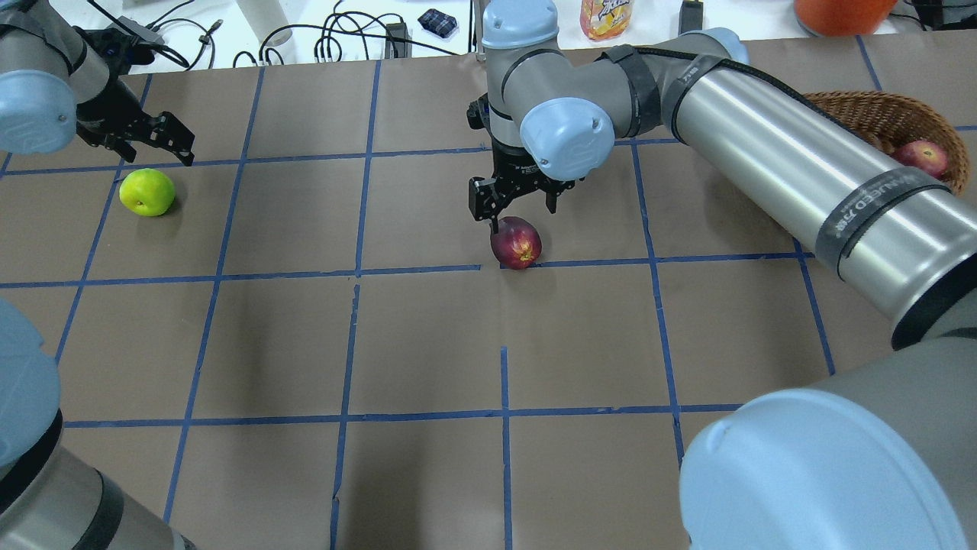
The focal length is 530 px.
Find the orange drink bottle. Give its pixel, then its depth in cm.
(599, 21), 115.3 cm
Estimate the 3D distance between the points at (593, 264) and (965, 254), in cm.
60.6
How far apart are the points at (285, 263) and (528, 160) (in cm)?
48.9
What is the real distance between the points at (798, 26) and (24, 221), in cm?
160.6
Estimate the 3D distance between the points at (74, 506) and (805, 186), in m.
0.507
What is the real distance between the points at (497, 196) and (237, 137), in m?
0.605
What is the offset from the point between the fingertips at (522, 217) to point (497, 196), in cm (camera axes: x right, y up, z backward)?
-3.8, 2.1, 6.2
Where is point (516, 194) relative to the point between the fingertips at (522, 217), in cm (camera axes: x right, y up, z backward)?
-1.3, 2.2, 7.6
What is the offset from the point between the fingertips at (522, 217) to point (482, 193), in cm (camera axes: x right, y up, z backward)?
-5.7, 2.1, 9.4
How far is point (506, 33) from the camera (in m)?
0.508
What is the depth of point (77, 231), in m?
0.962
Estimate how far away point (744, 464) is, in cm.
21.2
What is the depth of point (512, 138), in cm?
61.4
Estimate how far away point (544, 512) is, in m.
0.724
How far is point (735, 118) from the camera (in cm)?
41.4
